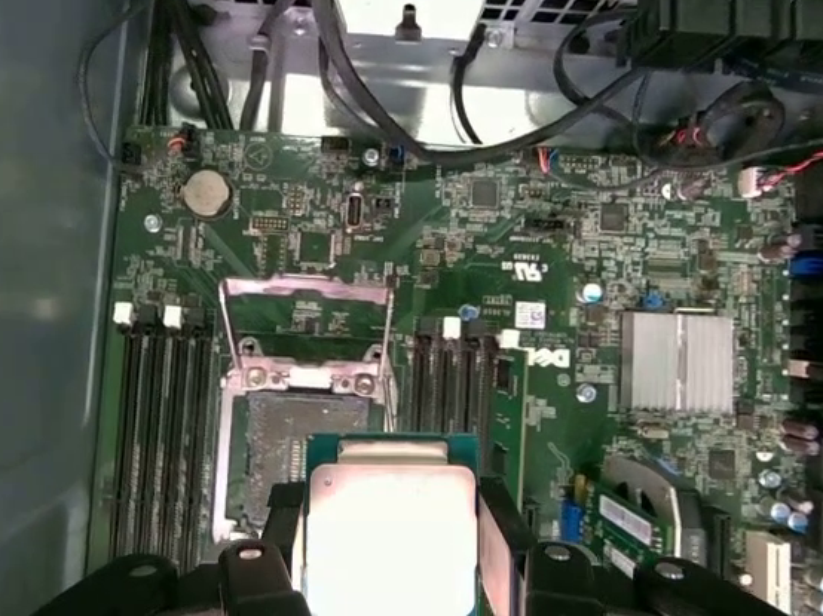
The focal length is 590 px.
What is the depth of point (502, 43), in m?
0.283
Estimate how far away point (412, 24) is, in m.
0.186
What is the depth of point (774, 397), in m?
0.258
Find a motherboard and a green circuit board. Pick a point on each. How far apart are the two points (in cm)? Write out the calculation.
Motherboard: pixel (599, 333), depth: about 25.8 cm
Green circuit board: pixel (499, 245), depth: about 26.2 cm
Difference across the image: about 5.8 cm
Depth difference = 26.2 - 25.8 = 0.4 cm
Total distance = sqrt(difference across the image^2 + depth difference^2) = sqrt(5.8^2 + 0.4^2) = 5.8 cm
